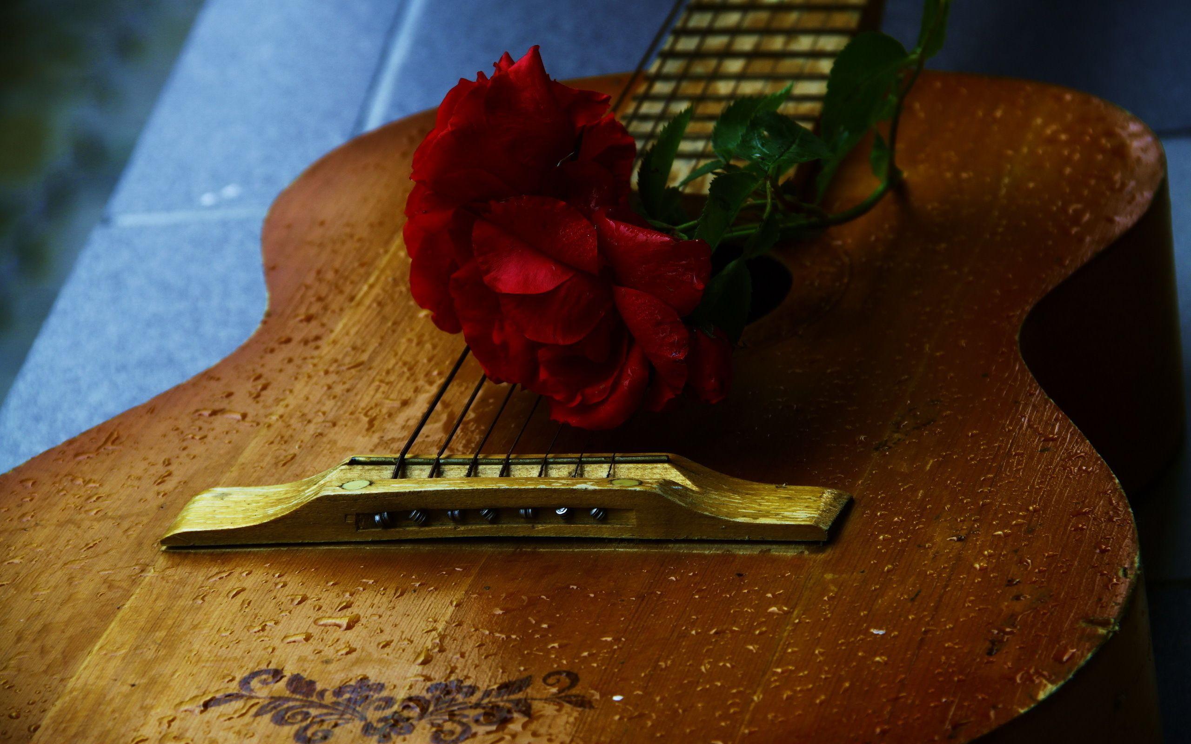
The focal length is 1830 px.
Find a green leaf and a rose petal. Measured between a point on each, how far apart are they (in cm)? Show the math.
Green leaf: at (859, 96), depth ≈ 54.6 cm
Rose petal: at (534, 244), depth ≈ 46.0 cm
Difference in the image plane ≈ 10.7 cm
Depth difference = 54.6 - 46.0 = 8.6 cm
Straight-line distance = √(difference in the image plane² + depth difference²) = √(10.7² + 8.6²) = 13.7 cm
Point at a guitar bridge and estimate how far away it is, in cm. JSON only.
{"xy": [504, 502], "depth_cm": 46.0}
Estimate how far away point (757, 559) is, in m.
0.449
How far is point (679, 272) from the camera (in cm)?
45.7
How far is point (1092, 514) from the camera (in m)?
0.448
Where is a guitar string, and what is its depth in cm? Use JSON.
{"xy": [429, 412], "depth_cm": 50.8}
